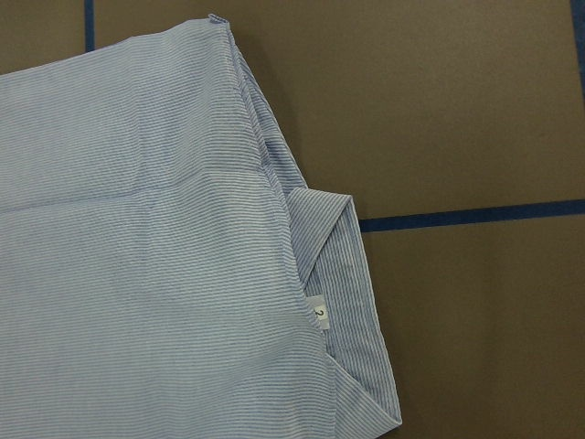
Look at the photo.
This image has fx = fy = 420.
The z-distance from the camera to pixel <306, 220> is 12.5 in.
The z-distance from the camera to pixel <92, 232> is 14.3 in.
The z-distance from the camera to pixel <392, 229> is 12.2 in.
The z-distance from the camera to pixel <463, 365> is 11.6 in.
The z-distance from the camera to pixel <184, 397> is 12.6 in.
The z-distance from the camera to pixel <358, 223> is 12.5 in.
